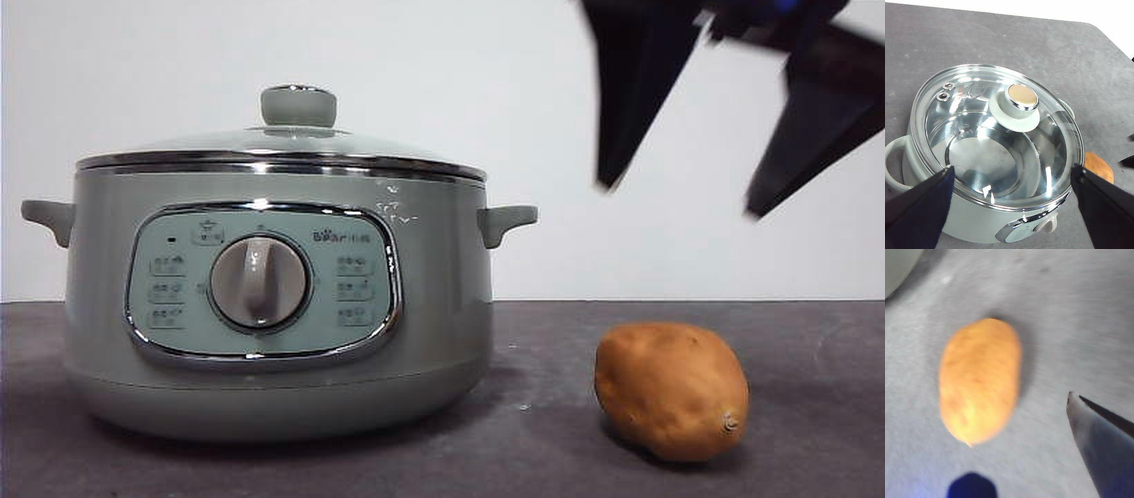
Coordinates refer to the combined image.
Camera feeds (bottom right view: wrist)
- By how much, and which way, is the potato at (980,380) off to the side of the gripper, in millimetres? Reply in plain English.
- For the potato at (980,380): 9 mm to the right.
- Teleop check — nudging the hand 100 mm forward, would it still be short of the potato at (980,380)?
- No.
